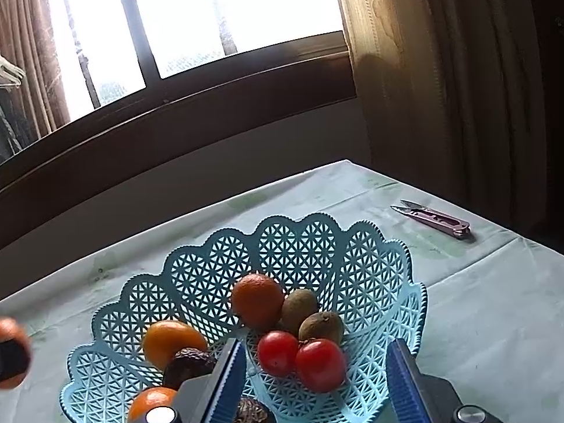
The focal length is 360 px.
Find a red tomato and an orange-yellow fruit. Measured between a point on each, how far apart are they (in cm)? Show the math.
Red tomato: at (321, 361), depth ≈ 18.6 cm
Orange-yellow fruit: at (165, 338), depth ≈ 21.1 cm
Gap in the image plane ≈ 9.8 cm
Depth gap = 21.1 - 18.6 = 2.5 cm
Distance = sqrt(gap in the image plane^2 + depth gap^2) = sqrt(9.8^2 + 2.5^2) = 10.1 cm
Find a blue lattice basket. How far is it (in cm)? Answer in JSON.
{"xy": [360, 274], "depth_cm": 23.3}
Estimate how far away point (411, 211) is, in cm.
35.3
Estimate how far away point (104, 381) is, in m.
0.189
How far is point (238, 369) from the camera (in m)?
0.108
